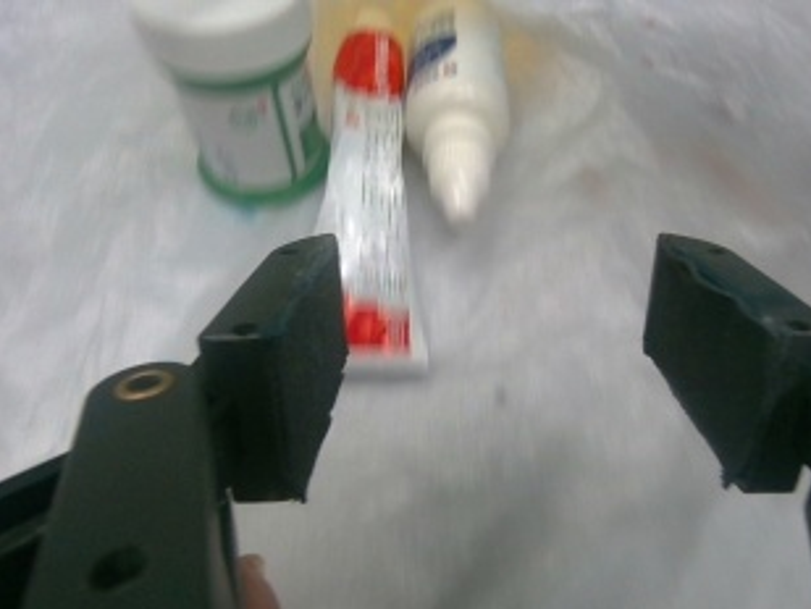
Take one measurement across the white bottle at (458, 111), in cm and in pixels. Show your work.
Actual size ~ 3.0 cm
Opposite edges: (408, 111), (507, 111)
Size in pixels = 507 - 408 = 99 px
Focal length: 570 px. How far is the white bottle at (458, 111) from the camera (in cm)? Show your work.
Depth = focal length * actual size / size in pixels = 570 * 3.0 / 99 = 17.3 cm
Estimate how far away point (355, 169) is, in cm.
15.7
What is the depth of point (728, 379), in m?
0.083
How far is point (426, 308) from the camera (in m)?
0.149
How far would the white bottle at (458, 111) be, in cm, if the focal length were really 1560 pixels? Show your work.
Depth = focal length * actual size / size in pixels = 1560 * 3.0 / 99 = 47.3 cm
